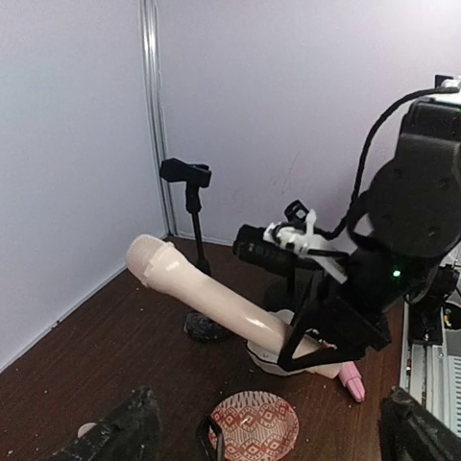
(1) gripper has to go left to reach the cream microphone?
Options: No | Yes
Solution: Yes
(2) How far ahead of your fingertips is the cream microphone, counting only the way the gripper faces?
Options: 2.0 inches | 13.4 inches | 3.8 inches | 7.2 inches
Solution: 7.2 inches
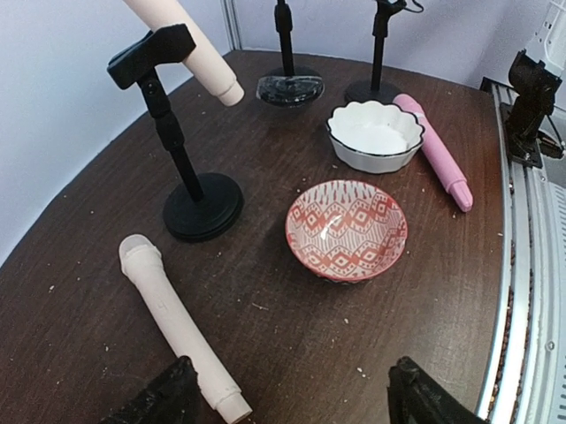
(3) gripper has to go left to reach the white scalloped dish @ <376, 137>?
Options: No | Yes
Solution: No
(4) How far ahead of your fingertips is the stand @ <205, 205>, counting only the way the gripper faces?
Options: 6.2 inches | 10.8 inches
Solution: 10.8 inches
